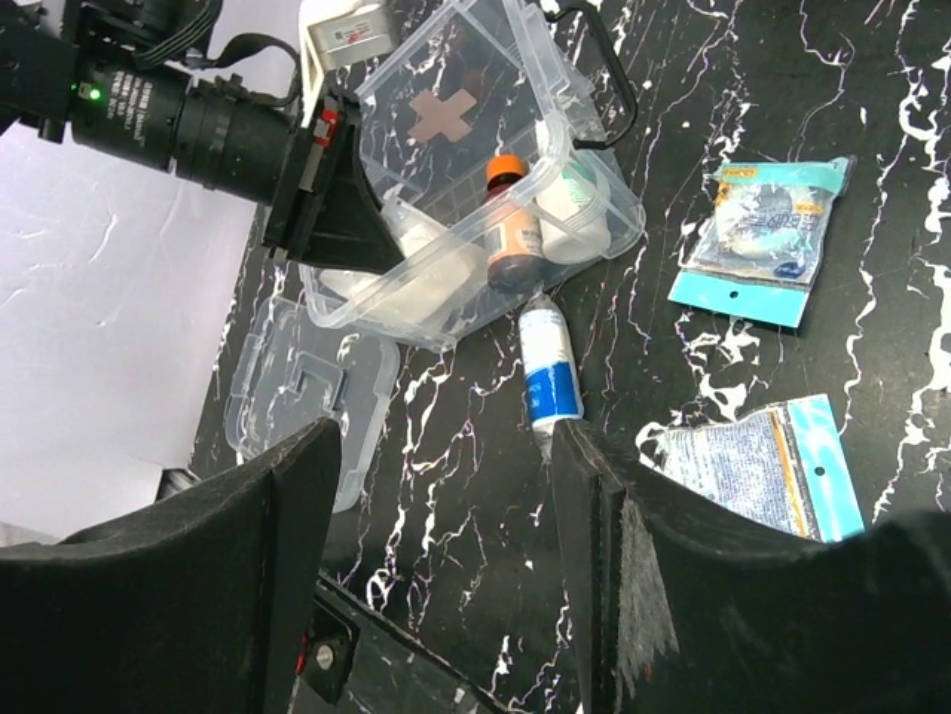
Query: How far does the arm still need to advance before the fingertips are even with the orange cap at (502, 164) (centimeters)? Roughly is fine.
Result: 31
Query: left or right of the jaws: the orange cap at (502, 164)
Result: right
